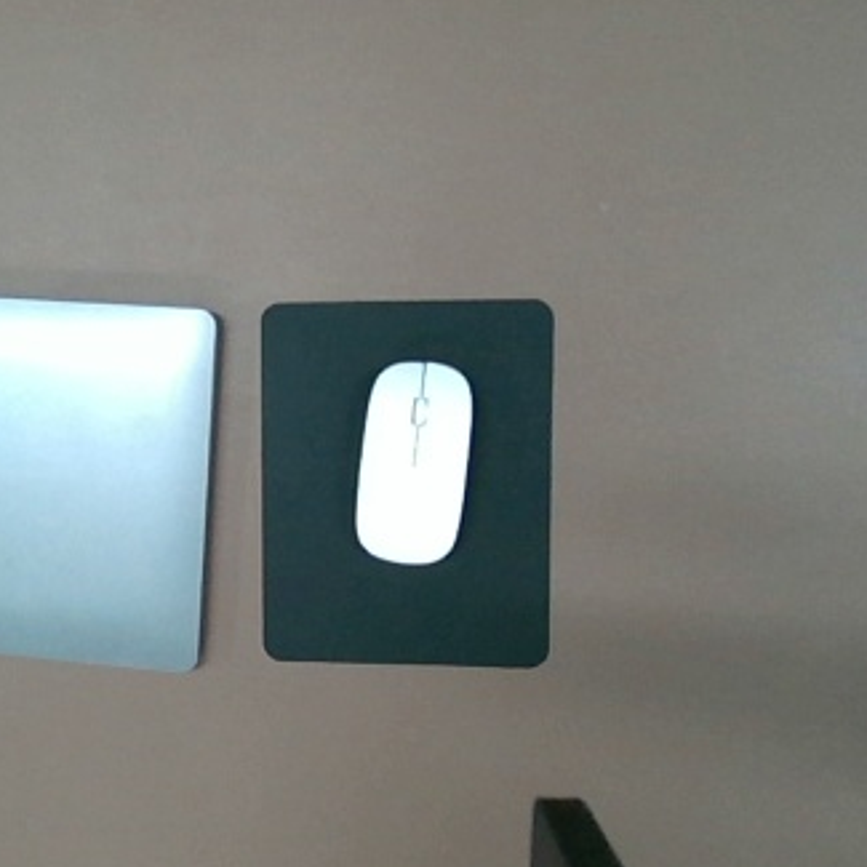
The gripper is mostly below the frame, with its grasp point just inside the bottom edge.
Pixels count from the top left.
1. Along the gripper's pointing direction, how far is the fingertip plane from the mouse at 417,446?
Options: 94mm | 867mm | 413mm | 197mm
413mm
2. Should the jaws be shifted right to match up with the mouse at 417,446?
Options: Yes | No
Yes
